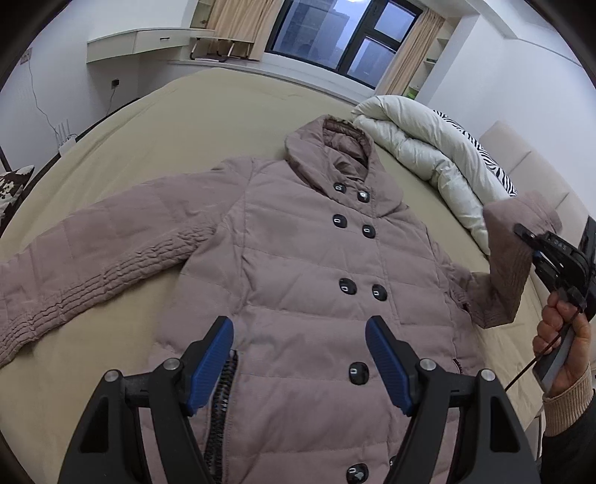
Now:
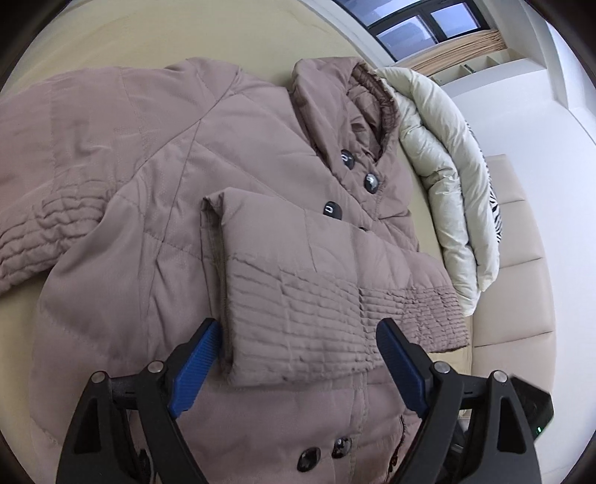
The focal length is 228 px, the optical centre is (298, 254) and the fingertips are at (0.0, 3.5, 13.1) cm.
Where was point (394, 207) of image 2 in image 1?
[387, 205]
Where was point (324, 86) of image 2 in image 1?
[306, 148]
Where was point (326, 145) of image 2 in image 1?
[320, 184]
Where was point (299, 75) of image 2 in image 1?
[288, 148]
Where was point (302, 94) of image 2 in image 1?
[294, 160]
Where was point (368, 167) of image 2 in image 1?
[356, 187]
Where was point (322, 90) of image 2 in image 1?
[306, 151]
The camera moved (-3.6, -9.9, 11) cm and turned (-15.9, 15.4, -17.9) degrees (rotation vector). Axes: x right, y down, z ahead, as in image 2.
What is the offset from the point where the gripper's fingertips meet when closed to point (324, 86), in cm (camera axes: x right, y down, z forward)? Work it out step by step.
In image 1: (306, 148)
Lens distortion: large, but it has little effect on this depth
Corrected for the turn = (306, 148) rotated by (15.9, -15.4, 17.9) degrees = (291, 56)
Shift in x = 291 - 324 = -33 px
Pixels from centre = 291 - 298 = -7 px
Depth = (focal length · move right - pixels from centre · move ahead) / shift = (228 · (-3.6) - (-7) · 11) / (-33) = (-820.8 - (-77)) / (-33) = -743.8 / (-33) = 22.5 cm
Right of the camera ≈ 3.2 cm
Down from the camera ≈ -20.9 cm
From the fingertips = (right, down, depth) - fingertips = (3.2, -20.9, 22.5) - (0.0, 3.5, 13.1) = (3.2, -24.4, 9.4) cm
Would the fingertips close on that exact spot? no
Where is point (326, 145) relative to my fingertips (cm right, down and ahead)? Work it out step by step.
In image 1: (320, 184)
Lens distortion: too large to triangulate
Estimated depth ≈ 22.1 cm
Right of the camera ≈ 3.0 cm
Down from the camera ≈ -11.6 cm
From the fingertips = (right, down, depth) - fingertips = (3.0, -11.6, 22.1) - (0.0, 3.5, 13.1) = (3.0, -15.1, 9.0) cm
Would the fingertips close on that exact spot? no
